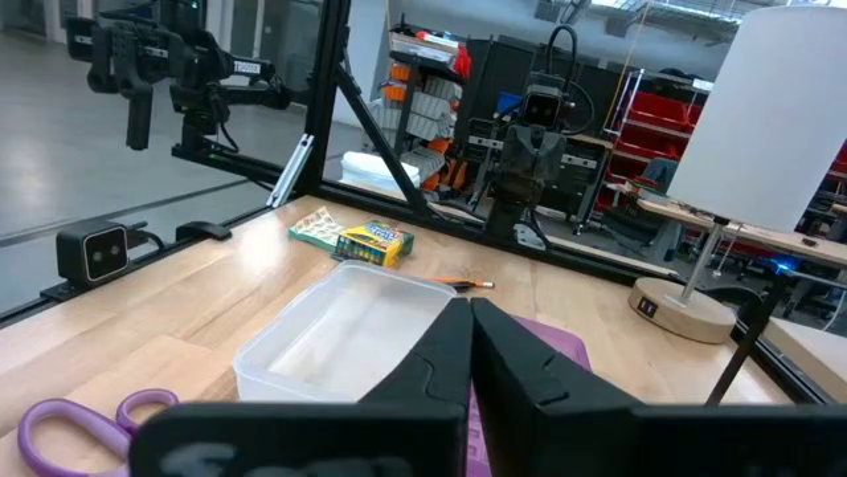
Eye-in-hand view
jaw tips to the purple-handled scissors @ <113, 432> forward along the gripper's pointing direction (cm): 10
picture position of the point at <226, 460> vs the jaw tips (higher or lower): lower
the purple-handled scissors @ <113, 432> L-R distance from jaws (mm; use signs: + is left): 196
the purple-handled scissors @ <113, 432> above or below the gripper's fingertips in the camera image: below
